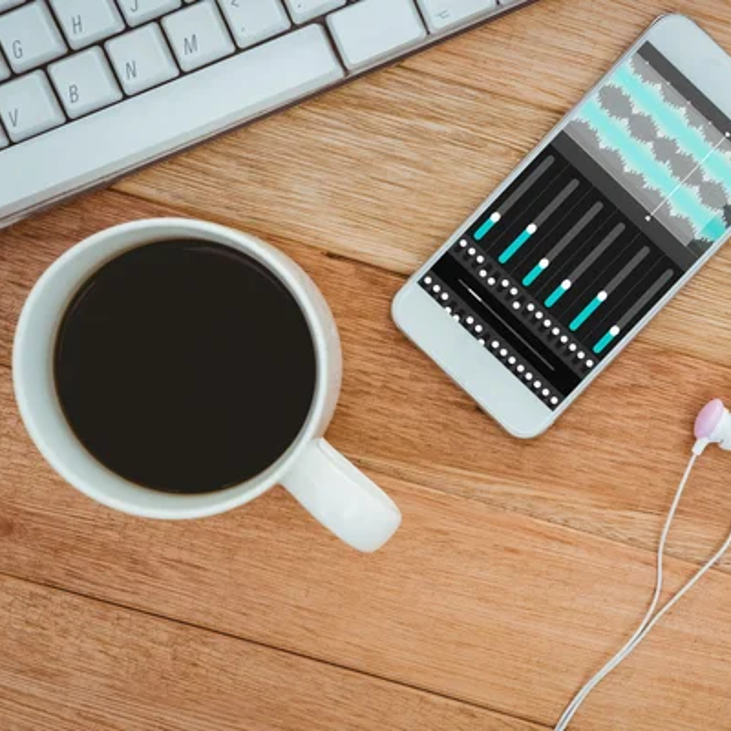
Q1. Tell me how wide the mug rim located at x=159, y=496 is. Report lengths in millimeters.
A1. 85

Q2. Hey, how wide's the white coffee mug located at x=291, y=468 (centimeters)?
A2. 8.0

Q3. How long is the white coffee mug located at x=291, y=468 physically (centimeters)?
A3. 11.3

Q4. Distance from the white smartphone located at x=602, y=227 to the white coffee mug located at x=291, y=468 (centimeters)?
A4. 13.1

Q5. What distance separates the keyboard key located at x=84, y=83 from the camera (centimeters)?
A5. 43.6

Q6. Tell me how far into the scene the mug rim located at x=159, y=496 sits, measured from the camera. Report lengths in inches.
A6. 16.4

